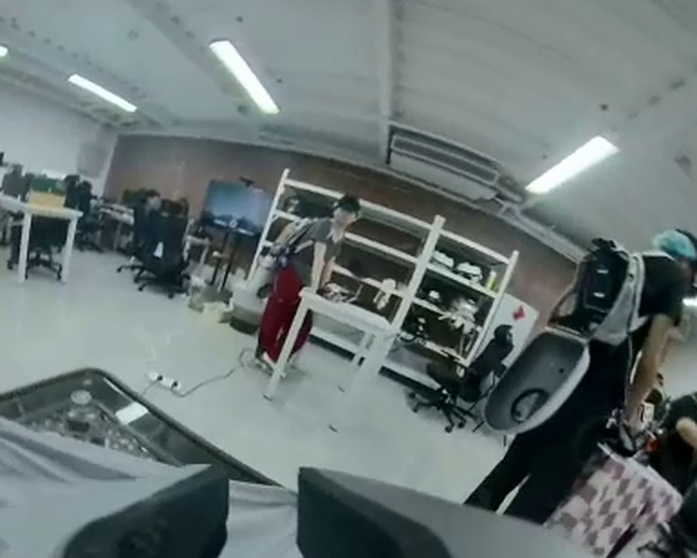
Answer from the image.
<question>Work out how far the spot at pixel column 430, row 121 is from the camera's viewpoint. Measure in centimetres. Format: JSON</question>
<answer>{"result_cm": 304.3}</answer>
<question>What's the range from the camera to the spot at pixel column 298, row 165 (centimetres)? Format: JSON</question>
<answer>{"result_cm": 411.6}</answer>
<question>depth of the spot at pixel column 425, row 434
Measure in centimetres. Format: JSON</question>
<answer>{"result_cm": 228.7}</answer>
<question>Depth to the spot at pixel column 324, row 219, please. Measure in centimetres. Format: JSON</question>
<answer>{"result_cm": 204.8}</answer>
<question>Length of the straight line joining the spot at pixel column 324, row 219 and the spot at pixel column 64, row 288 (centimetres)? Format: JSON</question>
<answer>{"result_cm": 269.2}</answer>
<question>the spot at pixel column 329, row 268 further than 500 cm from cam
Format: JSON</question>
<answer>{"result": false}</answer>
